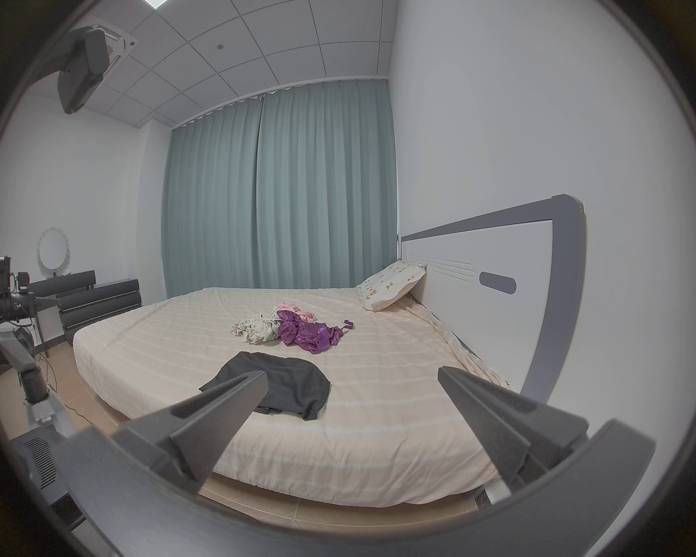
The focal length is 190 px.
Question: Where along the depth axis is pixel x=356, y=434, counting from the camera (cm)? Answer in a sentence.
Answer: The camera sees pixel x=356, y=434 at a depth of 31.0cm.

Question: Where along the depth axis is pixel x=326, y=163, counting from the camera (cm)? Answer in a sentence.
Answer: The camera sees pixel x=326, y=163 at a depth of 185.0cm.

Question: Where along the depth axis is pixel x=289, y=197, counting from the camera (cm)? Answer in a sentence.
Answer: The camera sees pixel x=289, y=197 at a depth of 192.3cm.

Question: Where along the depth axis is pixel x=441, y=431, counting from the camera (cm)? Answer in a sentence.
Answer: The camera sees pixel x=441, y=431 at a depth of 29.0cm.

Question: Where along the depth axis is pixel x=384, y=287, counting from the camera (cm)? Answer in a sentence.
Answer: The camera sees pixel x=384, y=287 at a depth of 108.4cm.

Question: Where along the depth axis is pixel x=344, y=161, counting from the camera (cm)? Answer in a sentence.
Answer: The camera sees pixel x=344, y=161 at a depth of 183.6cm.

